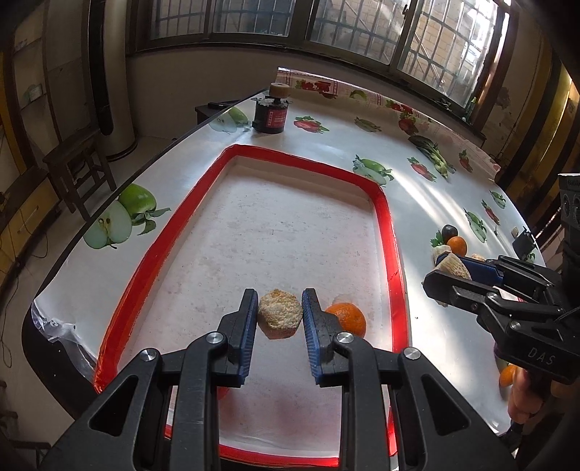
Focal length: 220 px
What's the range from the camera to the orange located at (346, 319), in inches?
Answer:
5.6 inches
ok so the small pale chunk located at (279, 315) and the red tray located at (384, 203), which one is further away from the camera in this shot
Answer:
The red tray
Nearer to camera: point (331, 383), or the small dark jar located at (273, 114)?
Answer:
Point (331, 383)
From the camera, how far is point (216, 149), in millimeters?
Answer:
306 millimeters
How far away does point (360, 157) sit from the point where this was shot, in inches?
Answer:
14.7 inches
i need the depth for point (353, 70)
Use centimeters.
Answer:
98.9 centimeters
